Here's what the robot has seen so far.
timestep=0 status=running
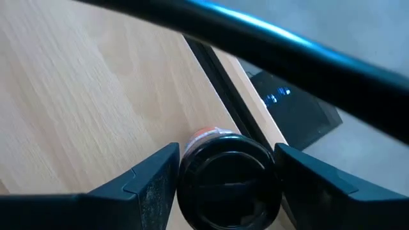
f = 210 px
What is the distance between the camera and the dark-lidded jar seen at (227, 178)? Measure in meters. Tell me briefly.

It's about 0.09 meters away.

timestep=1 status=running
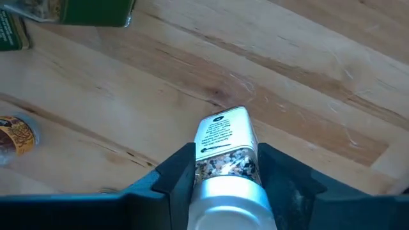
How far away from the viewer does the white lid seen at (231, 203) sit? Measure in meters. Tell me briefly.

That's 0.09 meters.

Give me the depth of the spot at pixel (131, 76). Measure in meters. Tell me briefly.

It's 0.18 meters away.

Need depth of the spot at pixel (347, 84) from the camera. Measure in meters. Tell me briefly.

0.17 meters from the camera.

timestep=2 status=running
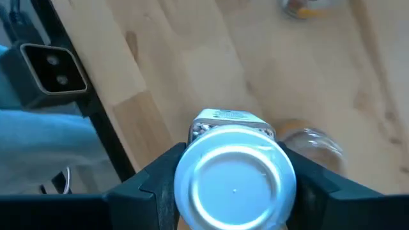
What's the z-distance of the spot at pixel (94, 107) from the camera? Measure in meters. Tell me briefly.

Maybe 0.21 meters.

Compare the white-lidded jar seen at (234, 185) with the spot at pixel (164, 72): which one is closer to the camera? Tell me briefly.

Closer: the white-lidded jar seen at (234, 185)

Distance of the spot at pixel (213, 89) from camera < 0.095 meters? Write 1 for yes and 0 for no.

0

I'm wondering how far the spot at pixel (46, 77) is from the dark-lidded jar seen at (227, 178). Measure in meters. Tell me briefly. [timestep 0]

About 0.18 meters, straight-line.

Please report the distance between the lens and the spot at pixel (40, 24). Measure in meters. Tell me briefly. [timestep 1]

Estimated at 0.17 meters.

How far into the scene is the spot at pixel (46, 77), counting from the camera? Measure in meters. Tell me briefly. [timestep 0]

It's about 0.18 meters away.

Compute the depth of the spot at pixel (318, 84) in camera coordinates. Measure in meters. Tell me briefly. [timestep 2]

It's roughly 0.17 meters from the lens.

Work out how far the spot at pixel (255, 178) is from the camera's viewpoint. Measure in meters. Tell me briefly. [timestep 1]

I'd estimate 0.09 meters.

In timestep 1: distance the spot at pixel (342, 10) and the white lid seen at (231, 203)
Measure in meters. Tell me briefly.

The distance is about 0.15 meters.

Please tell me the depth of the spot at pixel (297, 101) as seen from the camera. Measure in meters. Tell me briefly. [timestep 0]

It's 0.53 meters away.

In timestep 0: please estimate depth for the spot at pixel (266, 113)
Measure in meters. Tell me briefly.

Close to 0.23 meters.

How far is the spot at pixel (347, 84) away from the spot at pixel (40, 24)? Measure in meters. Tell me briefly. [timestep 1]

The distance is about 0.26 meters.

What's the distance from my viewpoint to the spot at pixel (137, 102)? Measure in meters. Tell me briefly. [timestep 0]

It's 0.18 meters away.

